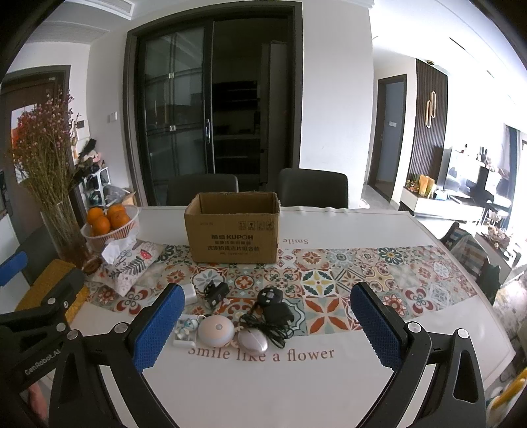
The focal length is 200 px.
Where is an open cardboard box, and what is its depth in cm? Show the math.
Location: (232, 227)
Edges: (185, 227), (278, 227)
Apparent span = 278 − 185 = 93 px
Real span ≈ 23.0 cm
Depth = focal length × real span / apparent span = 200 × 23.0 / 93 = 49.5 cm
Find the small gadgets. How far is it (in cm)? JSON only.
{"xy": [216, 331], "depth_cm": 33.1}
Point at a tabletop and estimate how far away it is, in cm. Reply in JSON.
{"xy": [263, 388], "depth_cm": 26.2}
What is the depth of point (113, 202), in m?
1.539
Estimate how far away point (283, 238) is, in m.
0.662
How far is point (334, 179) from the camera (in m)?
0.996
